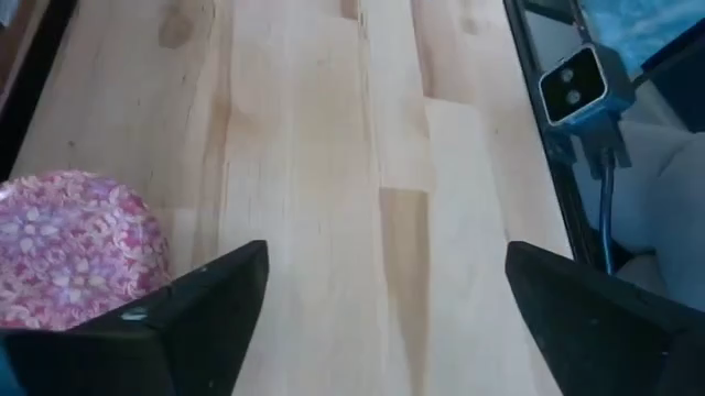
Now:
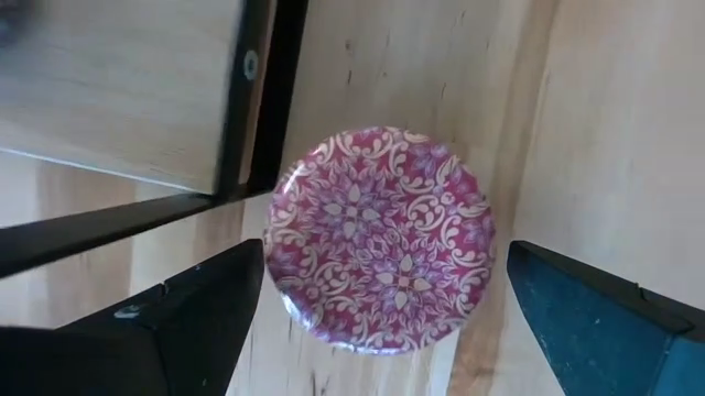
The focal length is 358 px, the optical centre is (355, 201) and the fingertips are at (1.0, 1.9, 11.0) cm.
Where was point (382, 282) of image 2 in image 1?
[58, 284]
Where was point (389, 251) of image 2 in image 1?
[66, 258]
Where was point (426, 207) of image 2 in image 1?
[101, 220]
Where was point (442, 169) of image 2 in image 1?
[113, 193]
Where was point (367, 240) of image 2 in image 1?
[44, 251]
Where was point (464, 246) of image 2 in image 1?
[132, 244]
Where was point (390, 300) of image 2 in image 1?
[64, 299]
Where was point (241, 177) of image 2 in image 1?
out of view
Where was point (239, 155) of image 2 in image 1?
out of view
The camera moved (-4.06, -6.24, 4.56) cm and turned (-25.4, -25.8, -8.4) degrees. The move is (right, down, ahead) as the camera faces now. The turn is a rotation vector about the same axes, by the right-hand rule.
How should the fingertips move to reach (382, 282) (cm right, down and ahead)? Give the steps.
In image 1: (58, 284)
Lens distortion: small
With the camera's turn undone = (58, 284) rotated by (25.4, 25.8, 8.4) degrees = (268, 94)
Shift in y = 94 − 282 = -188 px
Pixels from centre = 94 − 201 = -107 px
Depth = (focal length × move down − pixels from centre × move ahead) ÷ shift = (358 × (-6.24) − (-107) × 4.56) ÷ (-188) = (-2233.92 − (-487.92)) ÷ (-188) = -1746 ÷ (-188) = 9.3 cm
Right of the camera = (x − centre x) × depth ÷ focal length = (382 − 355) × 9.3 ÷ 358 = 0.7 cm
Down from the camera = (y − centre y) × depth ÷ focal length = (282 − 201) × 9.3 ÷ 358 = 2.1 cm
Offset = (right, down, depth) − fingertips = (0.7, 2.1, 9.3) − (1.0, 1.9, 11.0) = (-0.3, 0.2, -1.7) cm
Between the fingers? yes
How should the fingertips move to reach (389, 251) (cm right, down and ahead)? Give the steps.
In image 1: (66, 258)
Lens distortion: small
With the camera's turn undone = (66, 258) rotated by (25.4, 25.8, 8.4) degrees = (272, 73)
Shift in y = 73 − 251 = -178 px
Pixels from centre = 73 − 201 = -128 px
Depth = (focal length × move down − pixels from centre × move ahead) ÷ shift = (358 × (-6.24) − (-128) × 4.56) ÷ (-178) = (-2233.92 − (-583.68)) ÷ (-178) = -1650.24 ÷ (-178) = 9.3 cm
Right of the camera = (x − centre x) × depth ÷ focal length = (389 − 355) × 9.3 ÷ 358 = 0.9 cm
Down from the camera = (y − centre y) × depth ÷ focal length = (251 − 201) × 9.3 ÷ 358 = 1.3 cm
Offset = (right, down, depth) − fingertips = (0.9, 1.3, 9.3) − (1.0, 1.9, 11.0) = (-0.1, -0.6, -1.7) cm
Between the fingers? maybe
